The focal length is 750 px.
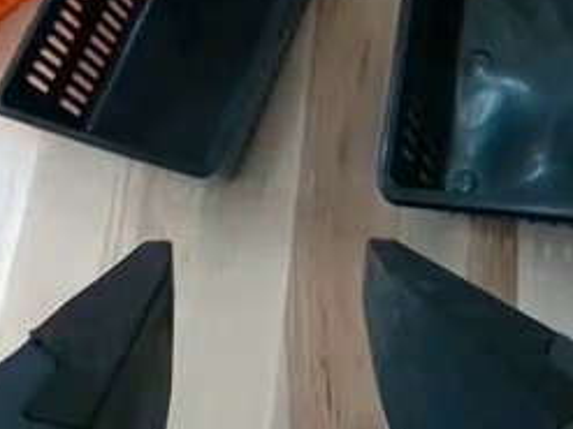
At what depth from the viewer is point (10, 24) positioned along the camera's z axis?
1.299 feet

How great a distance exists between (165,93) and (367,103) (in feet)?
0.318

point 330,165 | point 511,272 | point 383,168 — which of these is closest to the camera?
point 383,168

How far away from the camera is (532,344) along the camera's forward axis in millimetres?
79

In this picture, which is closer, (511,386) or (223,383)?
(511,386)

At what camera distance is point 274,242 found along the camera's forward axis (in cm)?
32.0

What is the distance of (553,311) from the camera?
0.287m

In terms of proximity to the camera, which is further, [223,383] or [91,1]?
[91,1]

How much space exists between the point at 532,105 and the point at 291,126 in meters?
0.100

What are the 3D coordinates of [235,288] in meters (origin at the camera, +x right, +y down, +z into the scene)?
(-0.022, 0.031, 0.319)

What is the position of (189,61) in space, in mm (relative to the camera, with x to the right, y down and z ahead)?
(-48, -74, 357)

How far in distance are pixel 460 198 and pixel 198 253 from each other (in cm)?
12.5

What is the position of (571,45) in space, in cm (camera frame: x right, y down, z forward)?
(11.5, -6.9, 31.2)

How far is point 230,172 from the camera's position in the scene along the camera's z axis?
326mm

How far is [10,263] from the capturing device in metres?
0.349

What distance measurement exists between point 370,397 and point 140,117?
165mm

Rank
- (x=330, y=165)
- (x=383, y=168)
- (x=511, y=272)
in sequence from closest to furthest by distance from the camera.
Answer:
(x=383, y=168) < (x=511, y=272) < (x=330, y=165)

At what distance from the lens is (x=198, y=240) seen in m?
0.329

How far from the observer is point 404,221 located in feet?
1.016

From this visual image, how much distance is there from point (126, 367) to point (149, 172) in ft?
0.929

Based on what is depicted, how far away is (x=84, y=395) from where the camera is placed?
0.062m

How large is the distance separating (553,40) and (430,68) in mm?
60

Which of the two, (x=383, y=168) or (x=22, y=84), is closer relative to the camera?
(x=383, y=168)
